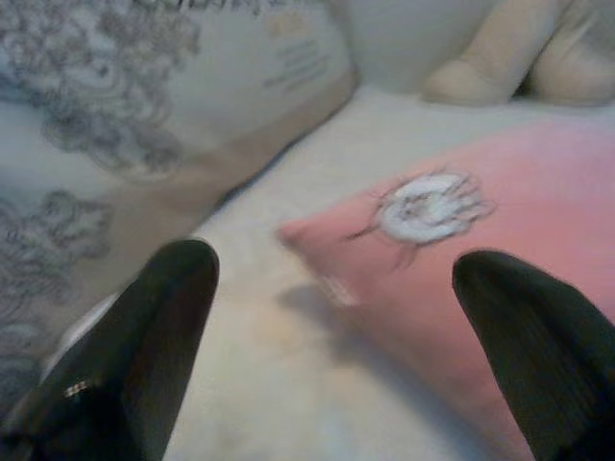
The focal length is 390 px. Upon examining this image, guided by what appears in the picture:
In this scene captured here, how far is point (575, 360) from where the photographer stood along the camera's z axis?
0.206 ft

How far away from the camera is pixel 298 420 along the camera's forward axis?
0.280m

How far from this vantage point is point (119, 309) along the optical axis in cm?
6.8

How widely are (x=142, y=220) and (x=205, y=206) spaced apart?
0.340ft

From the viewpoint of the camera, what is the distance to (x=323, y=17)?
3.070 ft

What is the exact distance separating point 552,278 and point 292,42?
32.13 inches

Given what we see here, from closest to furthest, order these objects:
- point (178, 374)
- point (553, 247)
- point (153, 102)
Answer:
point (178, 374), point (553, 247), point (153, 102)

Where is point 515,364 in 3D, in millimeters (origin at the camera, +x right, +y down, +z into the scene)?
(42, 27, 79)

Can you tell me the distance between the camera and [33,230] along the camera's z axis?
35.8cm

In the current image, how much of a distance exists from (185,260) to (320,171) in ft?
1.930

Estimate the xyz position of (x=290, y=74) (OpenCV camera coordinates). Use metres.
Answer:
(-0.037, -0.308, 0.776)

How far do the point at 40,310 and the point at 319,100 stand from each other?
2.256ft

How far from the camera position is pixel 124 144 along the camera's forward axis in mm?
464

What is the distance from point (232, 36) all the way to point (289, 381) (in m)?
0.547

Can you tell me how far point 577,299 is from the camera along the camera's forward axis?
7.3 centimetres

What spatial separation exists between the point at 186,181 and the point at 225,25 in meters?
0.273

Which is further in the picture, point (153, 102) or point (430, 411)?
point (153, 102)

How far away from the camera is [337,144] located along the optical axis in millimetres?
776

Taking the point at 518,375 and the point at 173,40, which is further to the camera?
the point at 173,40

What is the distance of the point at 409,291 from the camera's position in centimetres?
25.4

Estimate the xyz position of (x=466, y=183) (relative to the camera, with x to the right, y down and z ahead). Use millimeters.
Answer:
(120, -35, 300)

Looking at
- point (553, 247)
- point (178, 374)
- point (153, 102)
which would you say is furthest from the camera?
point (153, 102)

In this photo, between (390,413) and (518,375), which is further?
(390,413)
